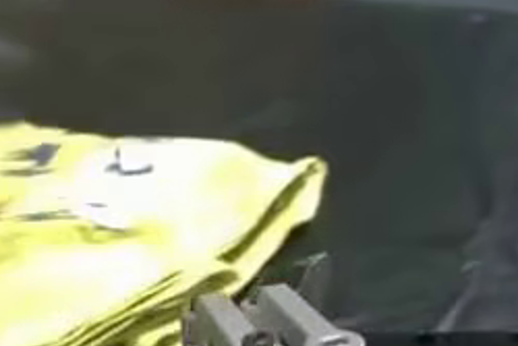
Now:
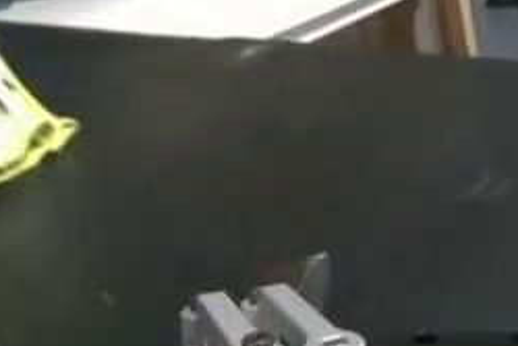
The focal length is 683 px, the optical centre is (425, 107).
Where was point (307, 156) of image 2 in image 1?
[99, 89]
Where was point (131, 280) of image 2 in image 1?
out of view
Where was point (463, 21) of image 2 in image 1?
out of view
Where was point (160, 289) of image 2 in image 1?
out of view
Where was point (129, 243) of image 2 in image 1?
out of view
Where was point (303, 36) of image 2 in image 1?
out of view
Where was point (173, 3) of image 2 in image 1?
out of view
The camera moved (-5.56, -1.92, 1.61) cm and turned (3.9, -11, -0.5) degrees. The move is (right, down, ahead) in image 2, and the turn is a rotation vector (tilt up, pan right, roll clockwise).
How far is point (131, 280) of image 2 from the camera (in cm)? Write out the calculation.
Match in image 1: out of view, so can't triangulate
Depth ~ 44.7 cm
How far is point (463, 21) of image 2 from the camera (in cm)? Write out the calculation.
Match in image 1: out of view, so can't triangulate
Depth ~ 133.0 cm
